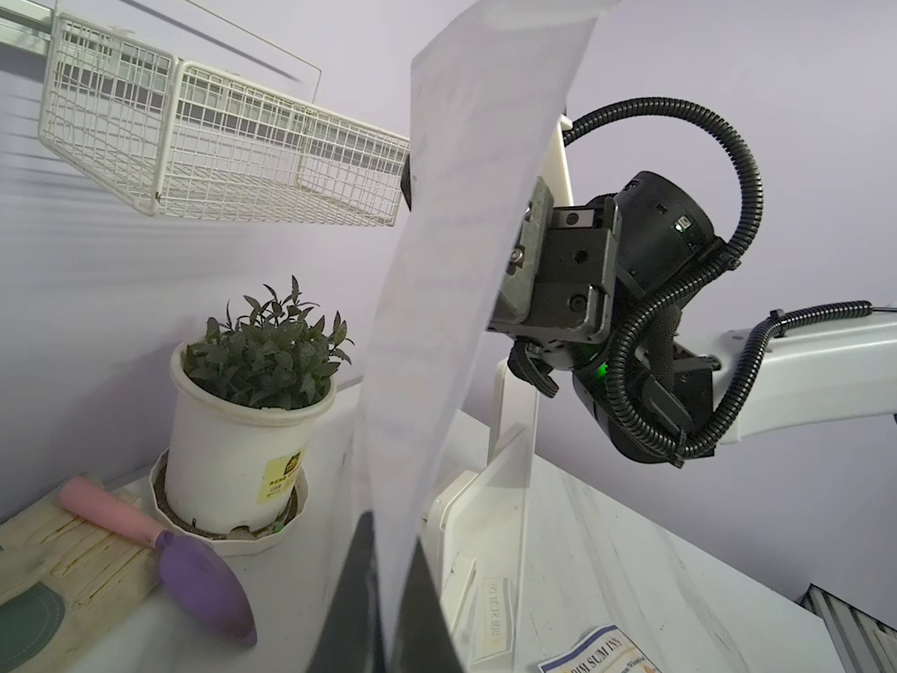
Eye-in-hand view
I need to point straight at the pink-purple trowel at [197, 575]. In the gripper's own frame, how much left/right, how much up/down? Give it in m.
The gripper should go 0.157 metres left and 0.285 metres down.

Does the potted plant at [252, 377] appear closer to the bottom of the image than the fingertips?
No.

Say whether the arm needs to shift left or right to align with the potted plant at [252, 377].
Left, no doubt.

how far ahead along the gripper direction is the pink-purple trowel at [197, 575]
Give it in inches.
That'd be 6.7 inches.

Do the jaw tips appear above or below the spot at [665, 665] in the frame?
The jaw tips appear above the spot at [665, 665] in the frame.

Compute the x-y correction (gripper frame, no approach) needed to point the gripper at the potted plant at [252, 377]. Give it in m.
To center the potted plant at [252, 377] on the tool axis, the gripper moves 0.131 metres left and 0.190 metres down.

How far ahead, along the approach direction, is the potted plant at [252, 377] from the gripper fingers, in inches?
11.4 inches along the approach axis.

